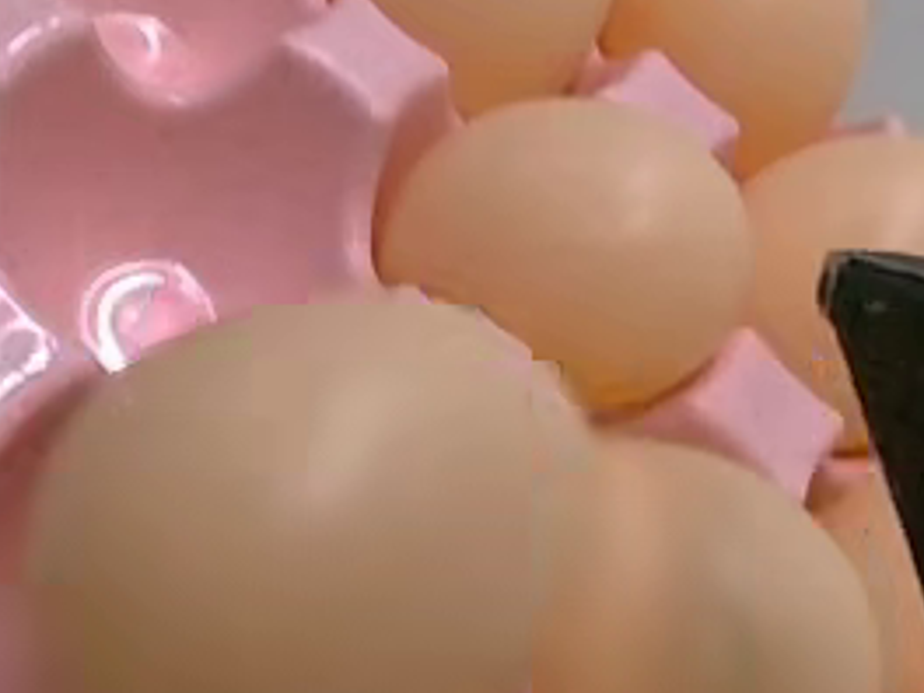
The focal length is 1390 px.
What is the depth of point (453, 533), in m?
0.120
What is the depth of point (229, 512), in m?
0.115
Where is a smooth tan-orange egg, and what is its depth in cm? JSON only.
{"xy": [575, 218], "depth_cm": 15.2}
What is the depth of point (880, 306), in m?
0.094
